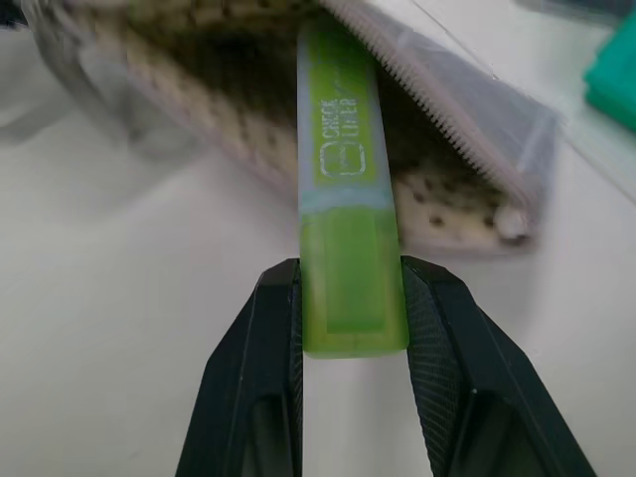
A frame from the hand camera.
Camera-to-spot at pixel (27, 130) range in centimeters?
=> 18.2
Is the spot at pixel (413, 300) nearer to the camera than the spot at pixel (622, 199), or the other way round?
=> spot at pixel (413, 300)
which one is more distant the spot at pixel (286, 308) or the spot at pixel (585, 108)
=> spot at pixel (585, 108)
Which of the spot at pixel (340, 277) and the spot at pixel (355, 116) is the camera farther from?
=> spot at pixel (355, 116)
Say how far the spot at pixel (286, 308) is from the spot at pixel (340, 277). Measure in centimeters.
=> 1.9
